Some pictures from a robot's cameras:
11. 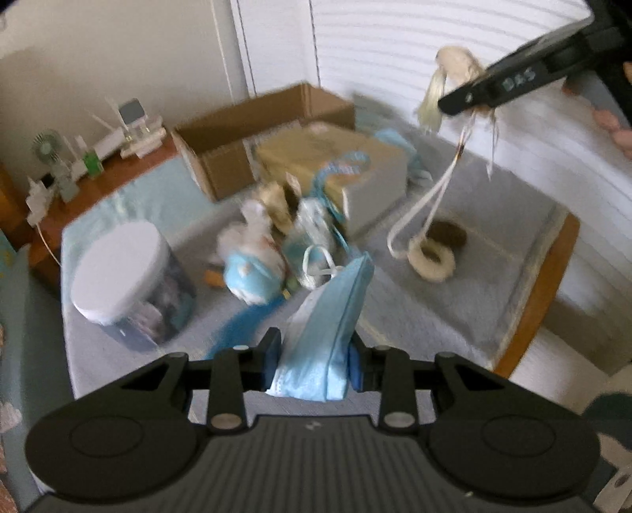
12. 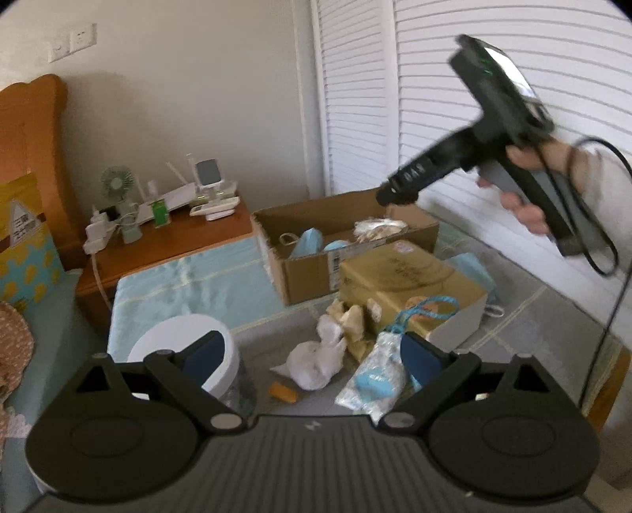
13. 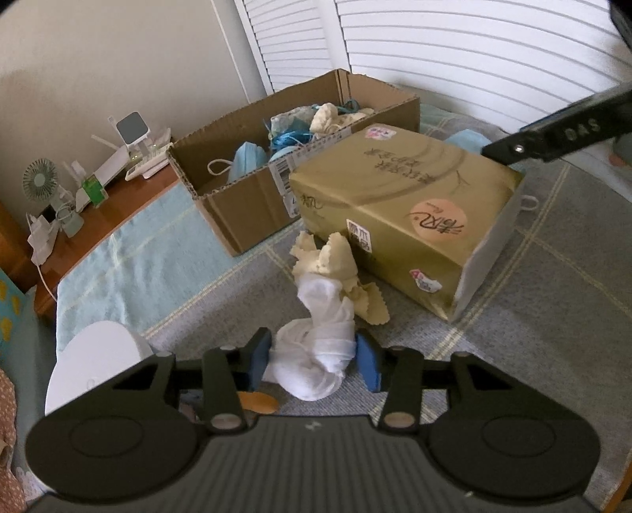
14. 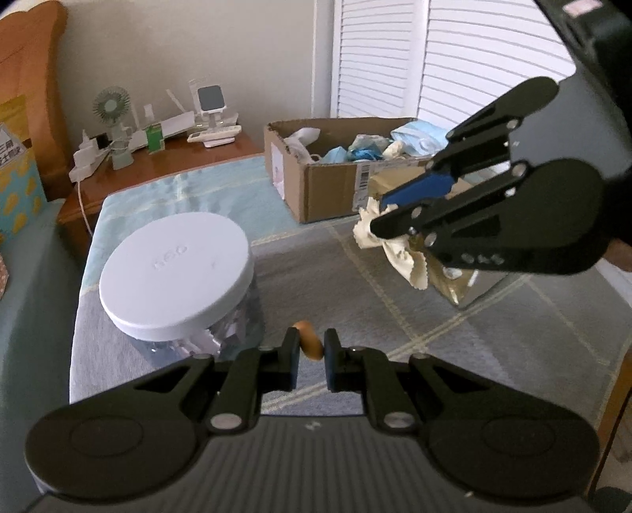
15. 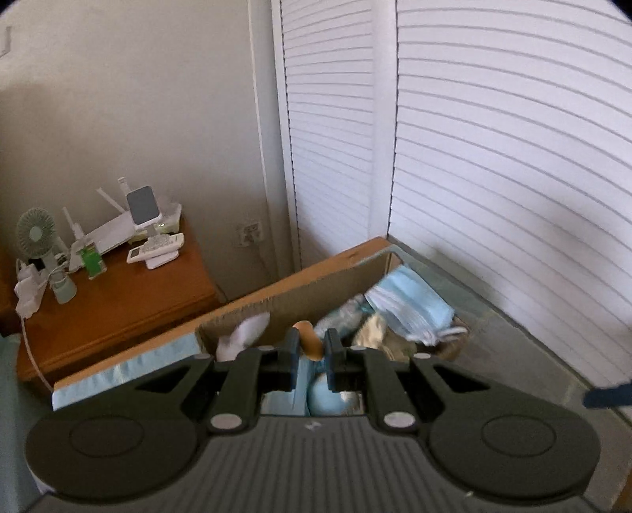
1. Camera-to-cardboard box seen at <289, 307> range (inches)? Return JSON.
{"result_in": 11.8}
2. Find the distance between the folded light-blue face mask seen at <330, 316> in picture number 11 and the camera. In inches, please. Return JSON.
{"result_in": 5.3}
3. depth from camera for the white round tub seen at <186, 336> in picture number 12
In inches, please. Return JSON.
{"result_in": 8.9}
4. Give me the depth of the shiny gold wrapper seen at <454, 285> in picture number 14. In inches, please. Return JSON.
{"result_in": 8.2}
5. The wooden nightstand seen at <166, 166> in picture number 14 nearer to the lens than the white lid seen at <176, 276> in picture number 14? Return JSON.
{"result": false}
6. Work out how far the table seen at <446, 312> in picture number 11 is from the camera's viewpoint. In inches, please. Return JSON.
{"result_in": 8.5}
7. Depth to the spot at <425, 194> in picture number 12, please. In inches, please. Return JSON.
{"result_in": 21.7}
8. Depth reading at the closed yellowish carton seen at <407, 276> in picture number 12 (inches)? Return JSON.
{"result_in": 11.0}
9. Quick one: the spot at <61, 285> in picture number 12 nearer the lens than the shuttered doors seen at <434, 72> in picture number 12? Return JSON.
{"result": false}
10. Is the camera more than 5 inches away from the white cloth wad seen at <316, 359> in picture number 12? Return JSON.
{"result": true}
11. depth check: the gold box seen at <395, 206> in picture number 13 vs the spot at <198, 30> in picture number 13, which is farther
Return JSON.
{"result": "spot at <198, 30> in picture number 13"}
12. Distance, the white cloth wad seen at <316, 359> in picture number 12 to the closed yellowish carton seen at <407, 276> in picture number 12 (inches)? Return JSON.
{"result_in": 4.6}
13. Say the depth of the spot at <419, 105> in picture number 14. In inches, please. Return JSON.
{"result_in": 20.3}
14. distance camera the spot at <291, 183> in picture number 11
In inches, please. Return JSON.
{"result_in": 11.2}
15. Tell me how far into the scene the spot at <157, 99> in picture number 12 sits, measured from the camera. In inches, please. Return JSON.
{"result_in": 28.5}
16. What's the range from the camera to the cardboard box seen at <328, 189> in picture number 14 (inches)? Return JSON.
{"result_in": 11.0}
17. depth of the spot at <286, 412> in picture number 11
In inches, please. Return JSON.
{"result_in": 7.3}
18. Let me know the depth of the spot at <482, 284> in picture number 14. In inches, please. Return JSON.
{"result_in": 8.2}
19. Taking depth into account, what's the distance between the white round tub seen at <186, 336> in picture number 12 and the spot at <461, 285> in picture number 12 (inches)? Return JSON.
{"result_in": 10.1}
